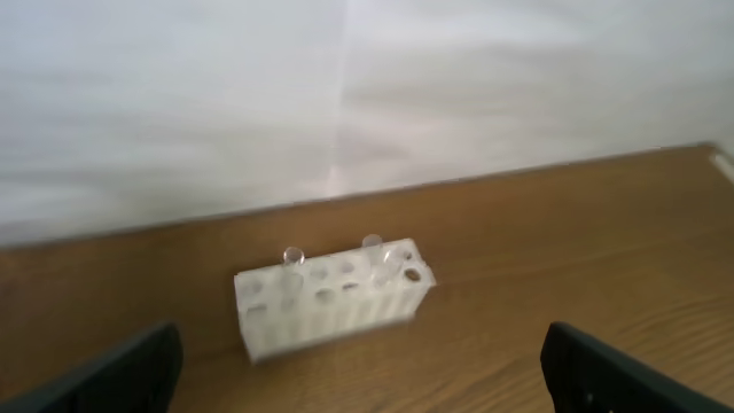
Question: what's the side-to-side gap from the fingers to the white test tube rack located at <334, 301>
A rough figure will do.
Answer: 3 centimetres to the left

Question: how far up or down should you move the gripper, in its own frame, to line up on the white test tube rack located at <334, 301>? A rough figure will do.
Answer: 15 centimetres down

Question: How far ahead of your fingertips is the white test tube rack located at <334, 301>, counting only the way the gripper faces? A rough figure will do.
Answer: 19 centimetres

